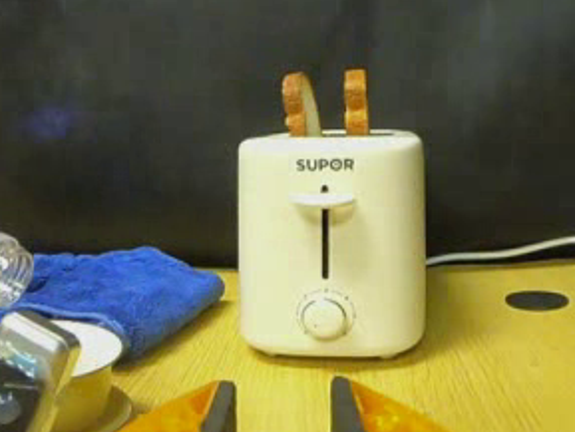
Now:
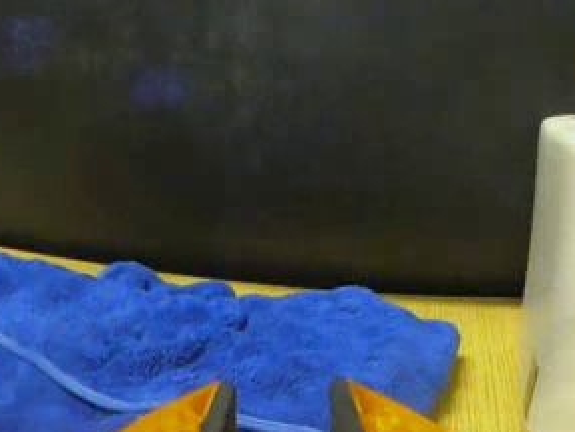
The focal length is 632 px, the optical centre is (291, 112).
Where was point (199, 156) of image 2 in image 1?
[52, 166]
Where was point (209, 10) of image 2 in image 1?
[55, 63]
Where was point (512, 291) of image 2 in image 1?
hidden
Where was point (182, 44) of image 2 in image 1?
[37, 87]
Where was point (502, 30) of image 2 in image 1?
[255, 73]
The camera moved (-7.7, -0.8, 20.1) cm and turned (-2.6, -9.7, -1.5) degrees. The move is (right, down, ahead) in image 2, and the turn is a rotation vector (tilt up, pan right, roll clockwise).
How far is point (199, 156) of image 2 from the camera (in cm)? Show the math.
Match in image 1: (52, 166)
Lens distortion: too large to triangulate
Depth by eye ≈ 49.5 cm
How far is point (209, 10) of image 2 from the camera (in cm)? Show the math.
Match in image 1: (55, 63)
Lens distortion: too large to triangulate
Depth by eye ≈ 46.7 cm
